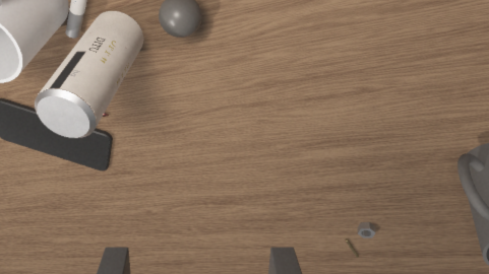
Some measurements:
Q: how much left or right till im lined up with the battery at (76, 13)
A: That's 123 mm left.
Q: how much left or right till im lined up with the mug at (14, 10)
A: That's 160 mm left.
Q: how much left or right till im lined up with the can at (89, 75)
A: That's 93 mm left.
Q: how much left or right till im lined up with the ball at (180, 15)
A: That's 19 mm left.
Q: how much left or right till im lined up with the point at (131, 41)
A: That's 67 mm left.
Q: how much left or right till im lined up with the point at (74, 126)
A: That's 105 mm left.
